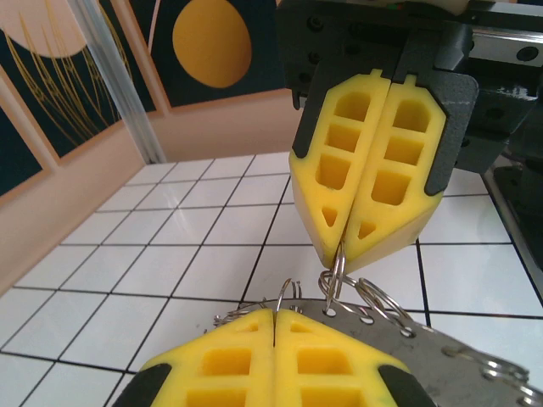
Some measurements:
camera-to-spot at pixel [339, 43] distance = 13 centimeters
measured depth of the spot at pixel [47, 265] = 55 centimeters
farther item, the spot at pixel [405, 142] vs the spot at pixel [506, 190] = the spot at pixel [506, 190]
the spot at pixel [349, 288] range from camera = 37 centimeters
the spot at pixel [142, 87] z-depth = 81 centimeters
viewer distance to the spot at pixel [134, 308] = 43 centimeters
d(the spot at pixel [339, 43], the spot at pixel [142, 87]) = 79 centimeters
